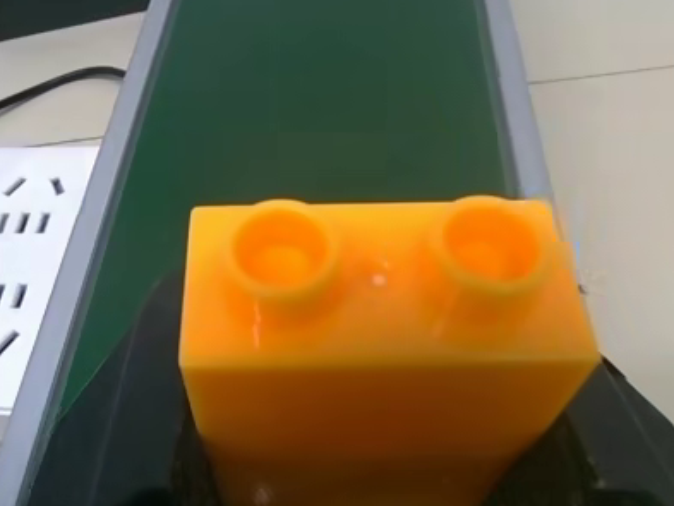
- Tell me the distance from the camera to the surface at x=457, y=258. (in cm) Number only.
= 6.4
- For the log: distance between the surface at x=47, y=469 and the surface at x=376, y=160 (cm)? Number only.
= 9.9
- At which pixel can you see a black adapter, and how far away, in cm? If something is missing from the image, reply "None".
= None
- Locate the block with one point. If something is missing from the image, reply "None".
= x=383, y=350
